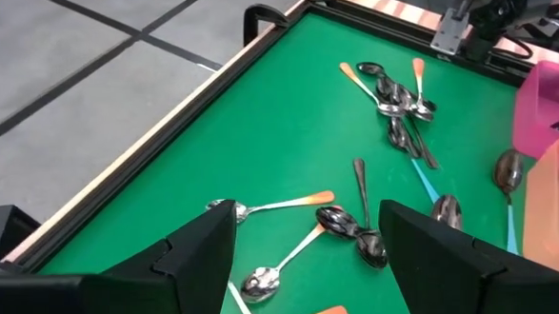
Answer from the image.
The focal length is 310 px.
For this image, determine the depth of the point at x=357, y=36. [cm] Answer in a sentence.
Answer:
Looking through the camera, the point at x=357, y=36 is about 64.9cm away.
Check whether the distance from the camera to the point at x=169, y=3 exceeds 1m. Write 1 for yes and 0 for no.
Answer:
1
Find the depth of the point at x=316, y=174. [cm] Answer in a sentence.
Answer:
Measured from the camera, the point at x=316, y=174 is 43.7cm away.
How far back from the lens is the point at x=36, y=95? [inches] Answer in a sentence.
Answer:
From where the picture was taken, the point at x=36, y=95 is about 62.9in away.
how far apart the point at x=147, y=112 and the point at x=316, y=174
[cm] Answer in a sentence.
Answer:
The distance of the point at x=147, y=112 from the point at x=316, y=174 is about 137.5cm.
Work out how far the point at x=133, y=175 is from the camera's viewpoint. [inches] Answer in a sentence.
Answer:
The point at x=133, y=175 is at a depth of 16.3in.
